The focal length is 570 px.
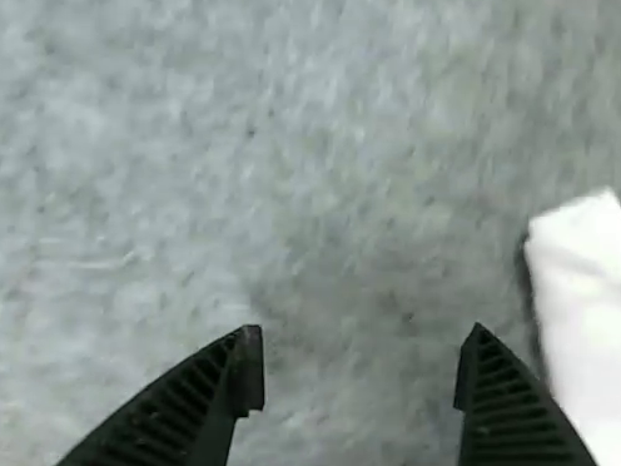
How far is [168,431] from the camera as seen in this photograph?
0.304 feet

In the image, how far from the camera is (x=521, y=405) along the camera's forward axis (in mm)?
100

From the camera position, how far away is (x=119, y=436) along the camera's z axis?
0.091 meters

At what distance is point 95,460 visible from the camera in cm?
8.5

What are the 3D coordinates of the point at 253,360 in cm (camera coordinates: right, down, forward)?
(-1.2, 2.7, 11.9)

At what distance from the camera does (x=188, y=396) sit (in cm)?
10.3

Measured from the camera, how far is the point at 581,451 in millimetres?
89

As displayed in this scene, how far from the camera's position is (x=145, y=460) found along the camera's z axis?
85 mm

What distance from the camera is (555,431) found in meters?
0.093

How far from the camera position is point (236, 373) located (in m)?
0.114
